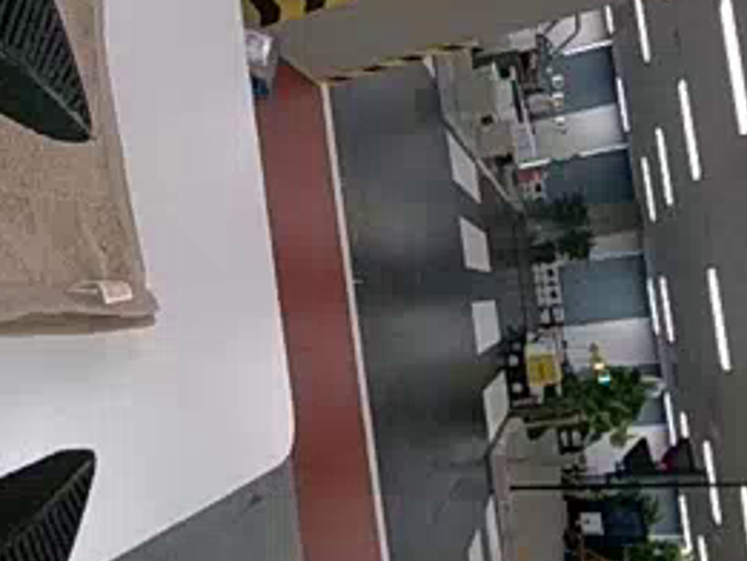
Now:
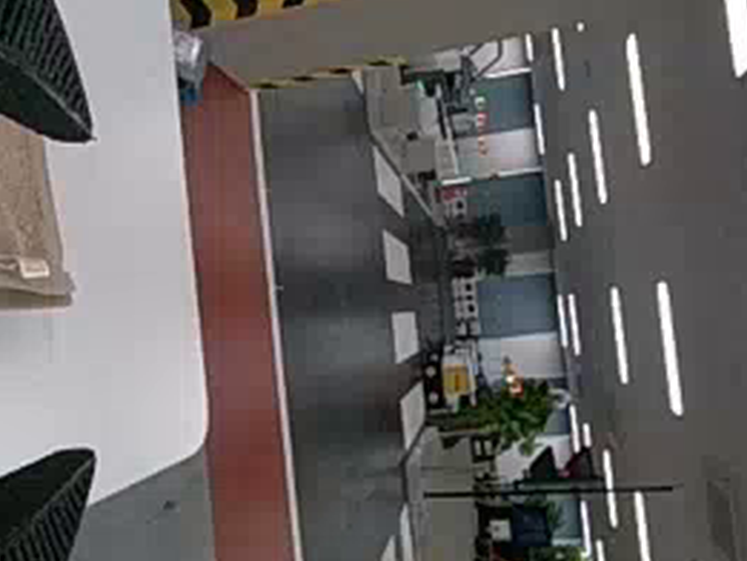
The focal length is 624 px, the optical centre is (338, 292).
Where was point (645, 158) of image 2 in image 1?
[744, 128]
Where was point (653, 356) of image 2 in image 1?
out of view
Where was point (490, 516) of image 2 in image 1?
[581, 509]
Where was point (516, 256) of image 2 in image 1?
[601, 238]
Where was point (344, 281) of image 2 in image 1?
[421, 271]
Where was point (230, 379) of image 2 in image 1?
[311, 374]
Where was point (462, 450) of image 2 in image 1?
[548, 441]
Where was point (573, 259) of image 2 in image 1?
[665, 239]
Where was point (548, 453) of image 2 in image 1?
[642, 444]
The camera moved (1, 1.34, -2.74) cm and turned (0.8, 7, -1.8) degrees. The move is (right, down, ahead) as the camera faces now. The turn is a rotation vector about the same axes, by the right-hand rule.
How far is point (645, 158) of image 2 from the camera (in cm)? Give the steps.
Same point in image 1: (744, 128)
Lens distortion: small
Corrected for the turn = (744, 128) rotated by (-0.8, -7, 1.8) degrees = (646, 159)
Parallax in x = 646 - 645 = 1 px, too small to triangulate
Estimated depth ≈ 610.4 cm
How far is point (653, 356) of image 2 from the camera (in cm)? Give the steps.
Same point in image 1: out of view, so can't triangulate
Estimated depth ≈ 670.6 cm
